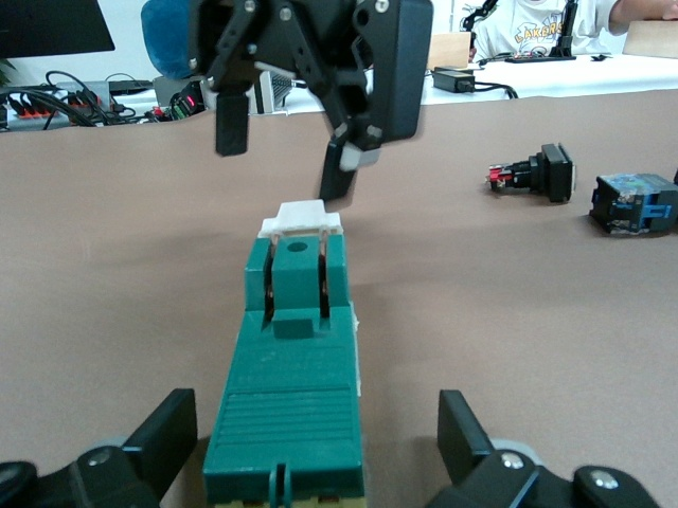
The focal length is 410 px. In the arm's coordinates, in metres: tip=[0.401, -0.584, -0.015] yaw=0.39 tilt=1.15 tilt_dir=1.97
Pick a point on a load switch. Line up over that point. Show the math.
Load switch: pixel (288, 393)
Going straight down, the gripper lands at: (316, 413)
Gap right in the picture ≈ -0.005 m
Gap up in the picture ≈ -0.022 m (measured in the arm's xy plane; from this camera angle, the point appears above the landing spot)
Picture right, in the arm's axes = (cos(yaw), sin(yaw)) = (cos(0.39), sin(0.39)) = (0.925, 0.380)
Picture up, in the arm's axes = (-sin(yaw), cos(yaw)) = (-0.380, 0.925)
Move = gap right × picture right + gap up × picture up = -0.005 × (0.925, 0.380) + (-0.022) × (-0.380, 0.925) = (0.004, -0.022) m
Target = tip + move = (0.401, -0.584) + (0.004, -0.022) = (0.405, -0.606) m
Length of the move = √(0.004² + (-0.022)²) = 0.022 m
Lined up before the move (within 0.02 m)? 0.022 ≥ 0.02, so no
